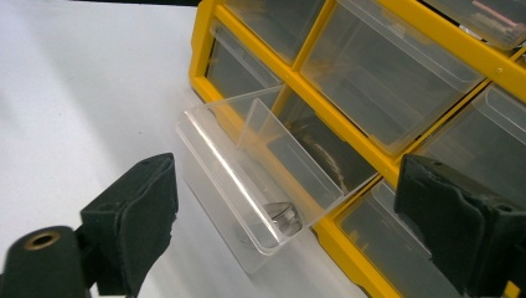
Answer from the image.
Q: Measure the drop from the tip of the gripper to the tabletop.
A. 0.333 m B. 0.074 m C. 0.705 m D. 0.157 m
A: D.
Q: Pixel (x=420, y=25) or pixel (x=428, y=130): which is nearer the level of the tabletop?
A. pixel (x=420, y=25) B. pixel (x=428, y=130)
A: B.
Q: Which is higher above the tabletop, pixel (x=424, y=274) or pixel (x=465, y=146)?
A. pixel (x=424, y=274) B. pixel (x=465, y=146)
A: B.
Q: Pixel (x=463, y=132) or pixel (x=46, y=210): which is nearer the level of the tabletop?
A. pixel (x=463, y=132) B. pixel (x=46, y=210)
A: B.
